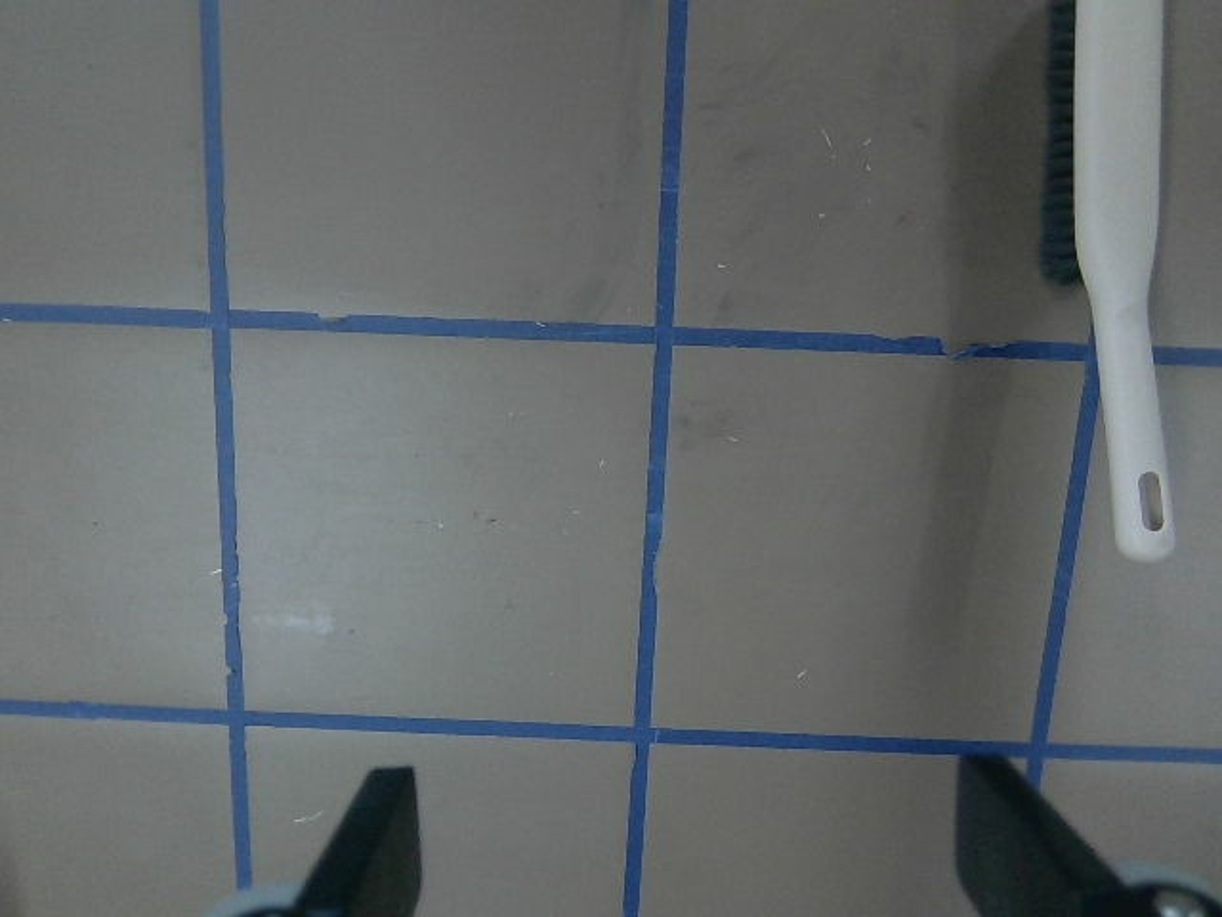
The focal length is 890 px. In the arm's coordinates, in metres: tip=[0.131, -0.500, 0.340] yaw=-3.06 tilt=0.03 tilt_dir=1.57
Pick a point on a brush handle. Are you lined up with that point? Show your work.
Brush handle: pixel (1117, 46)
Where the gripper would land: (642, 482)
Offset right in the picture ~ 0.222 m
Offset up in the picture ~ 0.208 m
Picture right, in the arm's axes = (cos(yaw), sin(yaw)) = (cos(-3.06), sin(-3.06)) = (-0.997, -0.082)
Picture up, in the arm's axes = (-sin(yaw), cos(yaw)) = (0.082, -0.997)
Move = offset right * picture right + offset up * picture up = 0.222 * (-0.997, -0.082) + 0.208 * (0.082, -0.997) = (-0.204, -0.226) m
Target = tip + move = (0.131, -0.500) + (-0.204, -0.226) = (-0.073, -0.726) m
Distance to move = sqrt((-0.204)**2 + (-0.226)**2) = 0.304 m
Lined up (within 0.02 m)? 0.304 >= 0.02, so no
